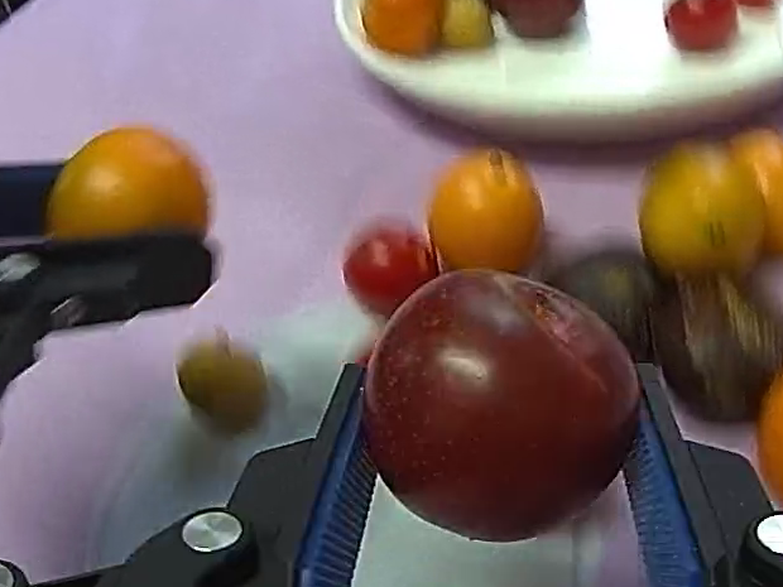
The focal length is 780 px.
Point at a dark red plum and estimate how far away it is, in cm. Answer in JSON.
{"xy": [500, 403], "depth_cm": 9.7}
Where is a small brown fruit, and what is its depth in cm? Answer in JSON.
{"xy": [222, 381], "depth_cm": 22.1}
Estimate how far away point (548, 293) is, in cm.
11.2
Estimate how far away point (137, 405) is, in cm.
23.9
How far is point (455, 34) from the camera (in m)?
0.342
